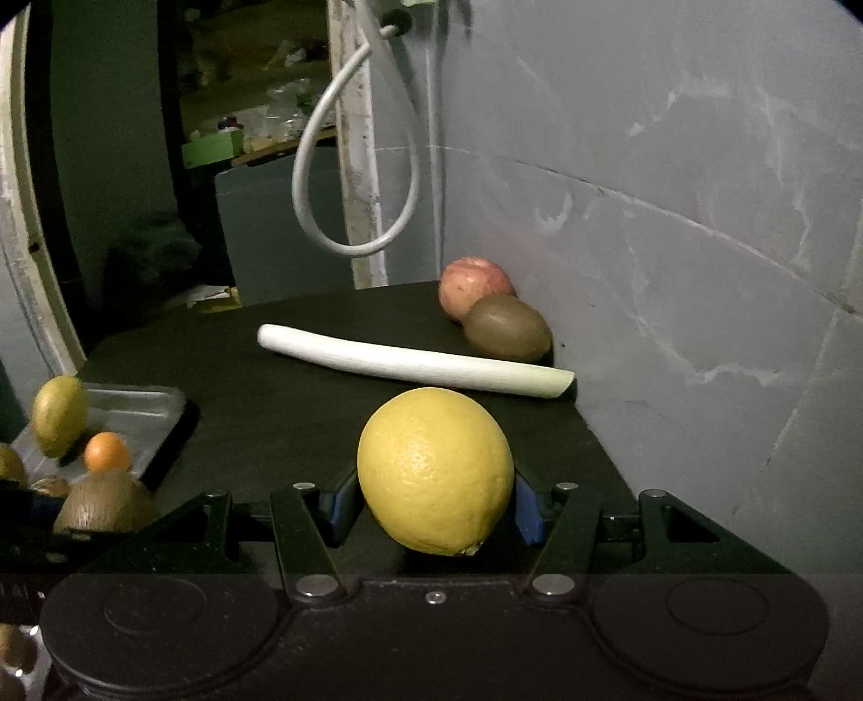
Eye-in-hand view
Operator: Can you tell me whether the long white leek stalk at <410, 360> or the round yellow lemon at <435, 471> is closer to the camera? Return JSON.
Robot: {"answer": "round yellow lemon"}
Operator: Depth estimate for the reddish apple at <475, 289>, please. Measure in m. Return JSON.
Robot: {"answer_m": 0.323}
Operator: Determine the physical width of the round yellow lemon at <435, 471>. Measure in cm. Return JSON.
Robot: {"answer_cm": 5.0}
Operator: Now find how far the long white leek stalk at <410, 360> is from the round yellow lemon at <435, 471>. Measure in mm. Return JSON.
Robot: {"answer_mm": 171}
